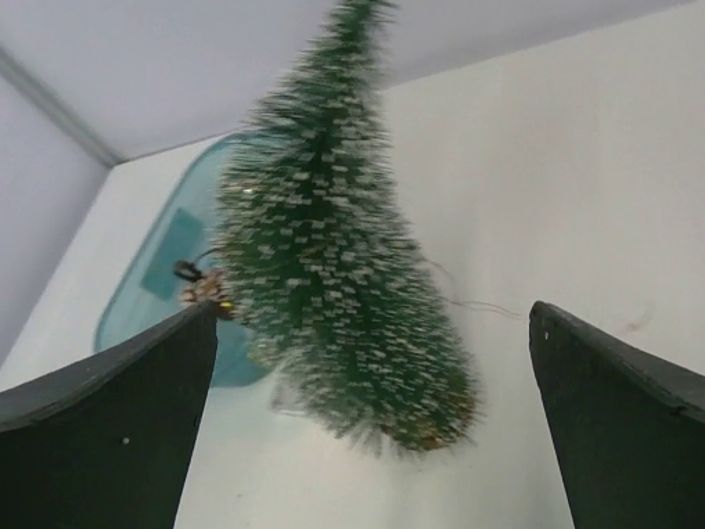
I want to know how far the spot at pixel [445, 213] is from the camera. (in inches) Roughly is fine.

24 inches.

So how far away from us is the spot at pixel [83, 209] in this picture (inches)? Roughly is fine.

41 inches.

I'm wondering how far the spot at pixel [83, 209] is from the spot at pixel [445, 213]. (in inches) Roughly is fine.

30 inches.

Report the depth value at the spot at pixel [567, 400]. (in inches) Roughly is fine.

5 inches.

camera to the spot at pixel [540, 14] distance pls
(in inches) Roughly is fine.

27 inches.

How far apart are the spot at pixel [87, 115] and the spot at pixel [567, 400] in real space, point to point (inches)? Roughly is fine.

43 inches.

